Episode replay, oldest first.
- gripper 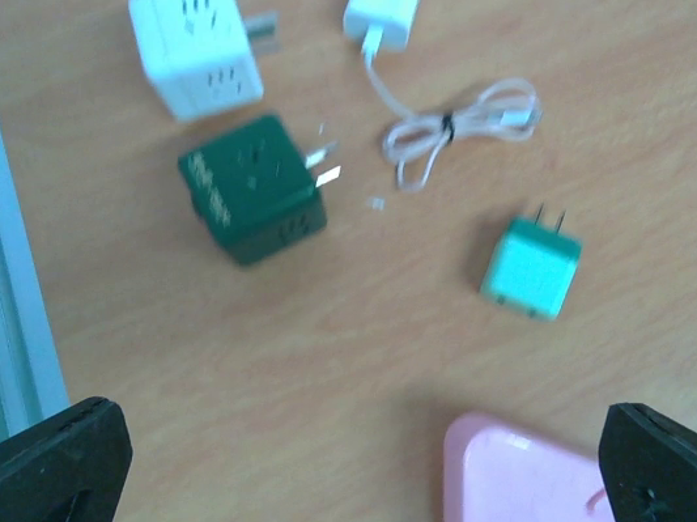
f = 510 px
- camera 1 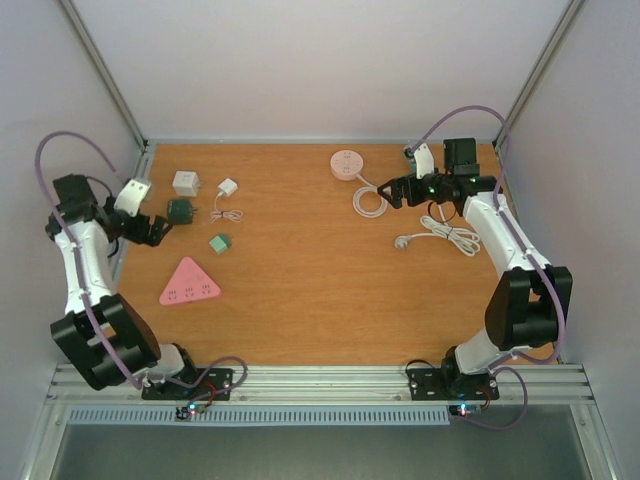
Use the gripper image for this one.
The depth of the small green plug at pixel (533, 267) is 26.7 cm.
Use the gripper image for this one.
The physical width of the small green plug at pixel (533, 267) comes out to 4.3 cm.
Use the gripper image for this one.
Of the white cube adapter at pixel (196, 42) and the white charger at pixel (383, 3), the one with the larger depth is the white charger.
